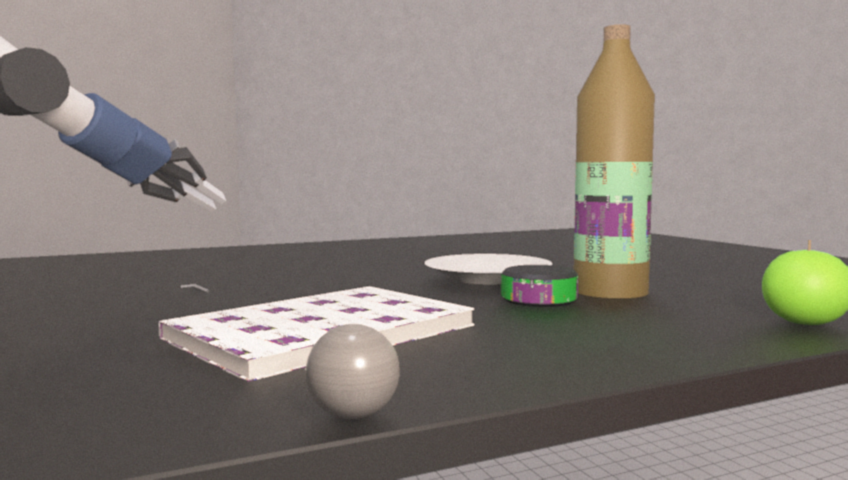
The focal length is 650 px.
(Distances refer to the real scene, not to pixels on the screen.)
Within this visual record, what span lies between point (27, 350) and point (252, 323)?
0.610ft

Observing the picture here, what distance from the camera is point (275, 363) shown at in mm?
479

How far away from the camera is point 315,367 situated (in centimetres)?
37.4

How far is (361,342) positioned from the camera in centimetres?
37.5

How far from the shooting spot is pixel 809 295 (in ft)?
1.917

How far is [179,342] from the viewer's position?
553 mm

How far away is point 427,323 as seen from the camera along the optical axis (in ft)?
1.911

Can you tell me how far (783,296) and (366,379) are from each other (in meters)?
0.433

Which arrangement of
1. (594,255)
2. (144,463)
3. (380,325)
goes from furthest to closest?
(594,255) → (380,325) → (144,463)

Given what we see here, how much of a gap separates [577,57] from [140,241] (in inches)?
104.55

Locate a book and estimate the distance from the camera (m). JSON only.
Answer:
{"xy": [301, 323], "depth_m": 0.566}

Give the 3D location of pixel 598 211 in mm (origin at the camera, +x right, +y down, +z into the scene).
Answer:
(200, -33, 743)

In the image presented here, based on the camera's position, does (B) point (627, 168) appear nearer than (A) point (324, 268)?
Yes

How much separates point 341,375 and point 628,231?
0.472m

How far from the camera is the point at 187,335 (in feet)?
1.771

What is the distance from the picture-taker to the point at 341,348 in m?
0.372

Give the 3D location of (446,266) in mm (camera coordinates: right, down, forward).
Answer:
(32, 38, 919)

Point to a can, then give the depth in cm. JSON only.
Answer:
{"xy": [540, 285], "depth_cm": 69.4}

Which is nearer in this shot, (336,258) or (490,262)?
(490,262)
